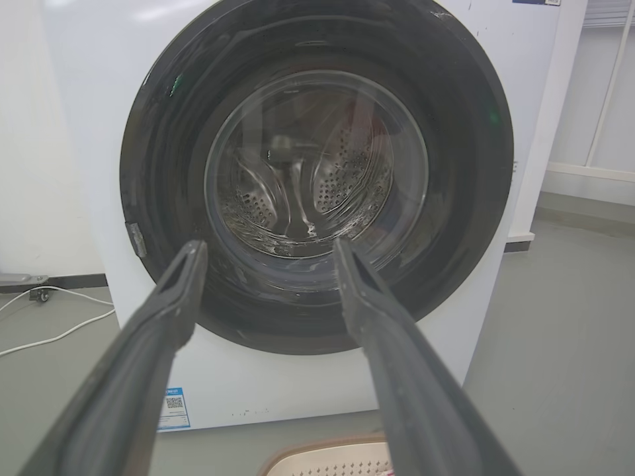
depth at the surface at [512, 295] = 42.9 inches.
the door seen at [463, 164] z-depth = 17.3 inches.
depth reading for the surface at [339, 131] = 18.2 inches.
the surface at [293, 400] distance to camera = 24.3 inches.
